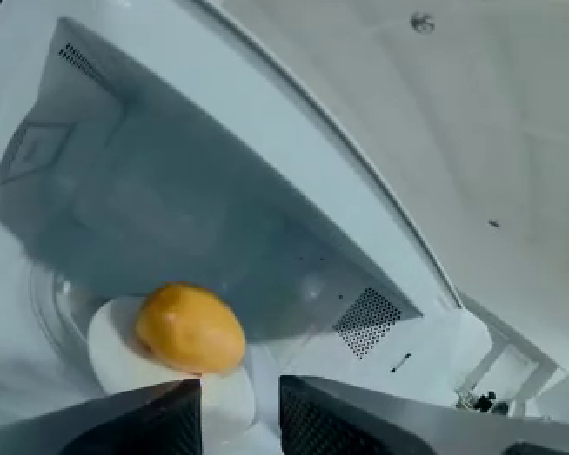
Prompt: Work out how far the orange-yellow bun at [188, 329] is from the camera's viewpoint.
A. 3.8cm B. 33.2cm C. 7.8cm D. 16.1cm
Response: D

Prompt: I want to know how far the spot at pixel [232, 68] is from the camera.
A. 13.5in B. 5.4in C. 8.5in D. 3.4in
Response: D

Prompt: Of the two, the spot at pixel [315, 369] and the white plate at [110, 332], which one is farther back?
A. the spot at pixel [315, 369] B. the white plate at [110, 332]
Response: A

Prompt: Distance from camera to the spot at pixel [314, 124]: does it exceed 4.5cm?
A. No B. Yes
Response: B

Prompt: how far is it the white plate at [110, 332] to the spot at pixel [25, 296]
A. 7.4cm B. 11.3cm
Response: A

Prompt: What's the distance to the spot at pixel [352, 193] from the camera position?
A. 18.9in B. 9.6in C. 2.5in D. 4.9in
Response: D

